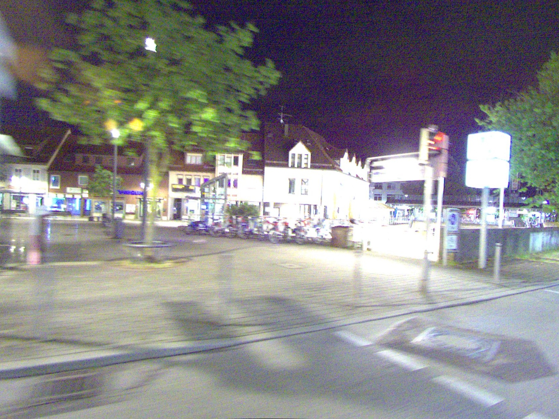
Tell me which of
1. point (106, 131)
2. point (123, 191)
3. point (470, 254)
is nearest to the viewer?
point (106, 131)

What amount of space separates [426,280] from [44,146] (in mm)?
50519

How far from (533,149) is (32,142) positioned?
51.2 m

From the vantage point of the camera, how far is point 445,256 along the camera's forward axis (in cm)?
1099

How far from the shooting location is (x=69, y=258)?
8253 millimetres

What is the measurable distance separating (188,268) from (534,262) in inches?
412

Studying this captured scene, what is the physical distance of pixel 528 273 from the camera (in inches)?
361

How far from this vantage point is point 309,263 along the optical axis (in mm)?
9479

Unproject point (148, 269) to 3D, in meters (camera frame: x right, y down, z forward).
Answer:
(-2.90, 1.26, 7.50)

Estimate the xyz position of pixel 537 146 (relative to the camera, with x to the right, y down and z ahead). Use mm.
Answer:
(9213, -2151, 12592)

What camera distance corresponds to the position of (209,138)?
9249 millimetres

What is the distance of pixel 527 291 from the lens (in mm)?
7247

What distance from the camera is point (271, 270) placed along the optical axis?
8.22m

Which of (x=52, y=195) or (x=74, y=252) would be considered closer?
(x=74, y=252)

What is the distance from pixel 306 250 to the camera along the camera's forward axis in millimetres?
12120

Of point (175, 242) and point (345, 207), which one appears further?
point (345, 207)

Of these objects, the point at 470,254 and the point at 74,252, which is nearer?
the point at 74,252

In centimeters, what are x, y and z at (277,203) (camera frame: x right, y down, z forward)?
(-35, -81, 4821)

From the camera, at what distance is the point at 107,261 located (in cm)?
831

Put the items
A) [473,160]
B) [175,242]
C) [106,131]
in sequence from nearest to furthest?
[106,131] → [473,160] → [175,242]

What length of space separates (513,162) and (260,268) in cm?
1062

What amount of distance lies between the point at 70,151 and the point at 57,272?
45.4 meters

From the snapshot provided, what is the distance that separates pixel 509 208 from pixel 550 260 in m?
74.9
